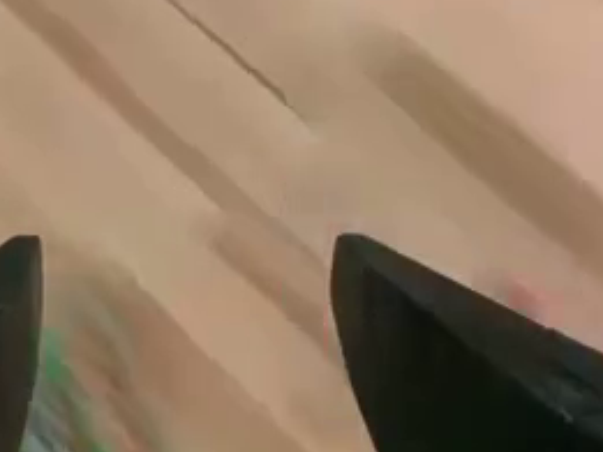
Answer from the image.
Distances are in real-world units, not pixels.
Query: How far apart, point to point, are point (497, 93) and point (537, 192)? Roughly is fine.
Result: Somewhere around 0.03 meters.
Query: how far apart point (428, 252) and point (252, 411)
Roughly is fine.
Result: Around 0.09 meters.
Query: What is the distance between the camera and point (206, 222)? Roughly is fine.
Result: About 0.28 meters from the camera.
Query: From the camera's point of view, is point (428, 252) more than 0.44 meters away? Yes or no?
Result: no
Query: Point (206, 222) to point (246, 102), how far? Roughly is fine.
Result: Approximately 0.05 meters.
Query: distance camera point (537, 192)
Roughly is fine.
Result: 0.26 meters or so.
